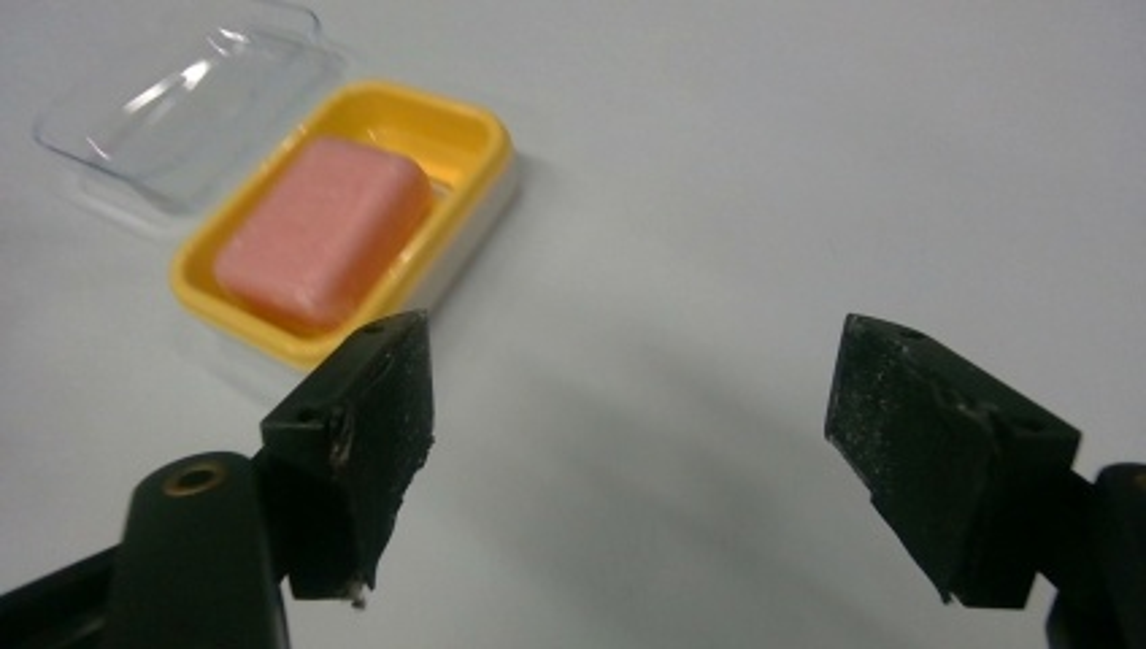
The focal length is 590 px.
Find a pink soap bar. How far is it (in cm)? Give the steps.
Location: (322, 233)
Edge pixels: (260, 313), (388, 153)
Size in the image = sqrt((388 - 260)**2 + (313 - 153)**2) = 205 px
Actual size ~ 7.9 cm
Distance = focal length * actual size / size in the image = 590 * 7.9 / 205 = 22.7 cm
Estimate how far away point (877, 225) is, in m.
0.245
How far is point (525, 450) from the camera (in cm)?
21.1
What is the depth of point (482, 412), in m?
0.219
